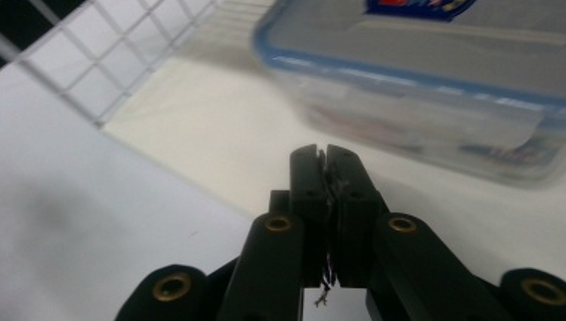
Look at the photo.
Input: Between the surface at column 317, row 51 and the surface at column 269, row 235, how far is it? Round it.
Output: 7 centimetres
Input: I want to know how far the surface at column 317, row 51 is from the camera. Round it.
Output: 11 centimetres
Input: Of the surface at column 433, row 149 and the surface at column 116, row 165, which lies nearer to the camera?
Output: the surface at column 433, row 149
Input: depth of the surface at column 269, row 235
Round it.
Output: 7 centimetres
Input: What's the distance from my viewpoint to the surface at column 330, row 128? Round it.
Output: 15 centimetres
